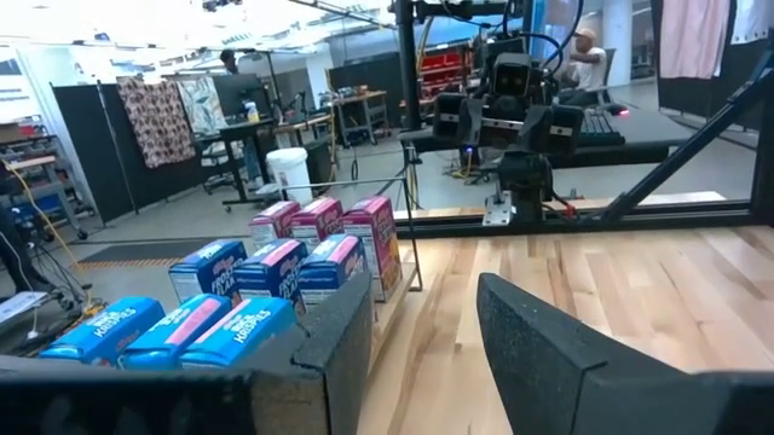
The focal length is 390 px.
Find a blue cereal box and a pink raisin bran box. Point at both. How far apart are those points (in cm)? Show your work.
Blue cereal box: pixel (92, 344), depth ~ 27.7 cm
Pink raisin bran box: pixel (369, 222), depth ~ 46.6 cm
Difference in the image plane ~ 20.7 cm
Depth difference = 46.6 - 27.7 = 18.9 cm
Distance = sqrt(difference in the image plane**2 + depth difference**2) = sqrt(20.7**2 + 18.9**2) = 28.0 cm
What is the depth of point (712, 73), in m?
4.46
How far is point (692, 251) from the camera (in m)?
0.57
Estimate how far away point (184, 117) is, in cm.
584.9
